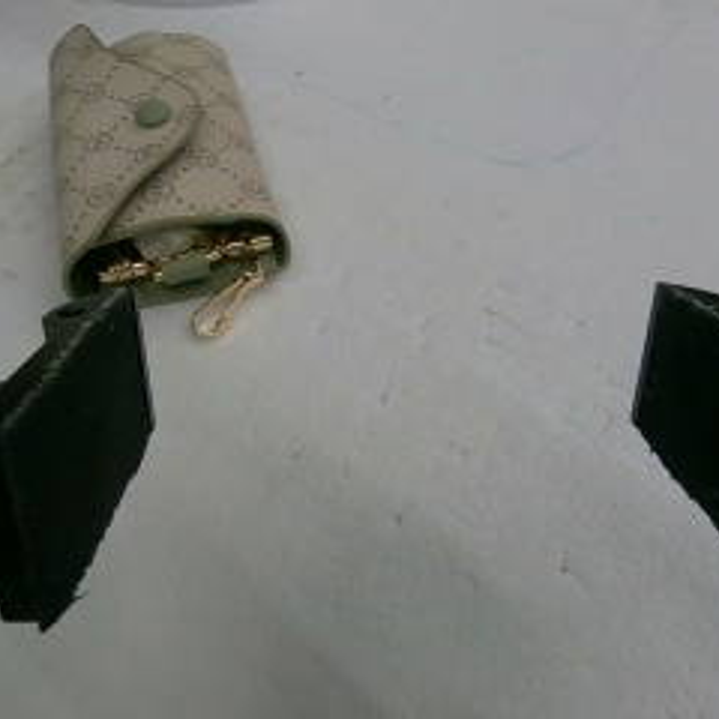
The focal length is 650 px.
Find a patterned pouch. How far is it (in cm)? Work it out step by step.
Location: (166, 208)
Opposite edges: (57, 188), (263, 170)
Size in the image = sqrt((263 - 57)^2 + (188 - 170)^2) = 207 px
Physical size: about 5.7 cm
Distance = focal length * physical size / size in the image = 650 * 5.7 / 207 = 17.9 cm
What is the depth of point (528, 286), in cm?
19.4
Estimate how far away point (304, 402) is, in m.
0.167
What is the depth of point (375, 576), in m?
0.140
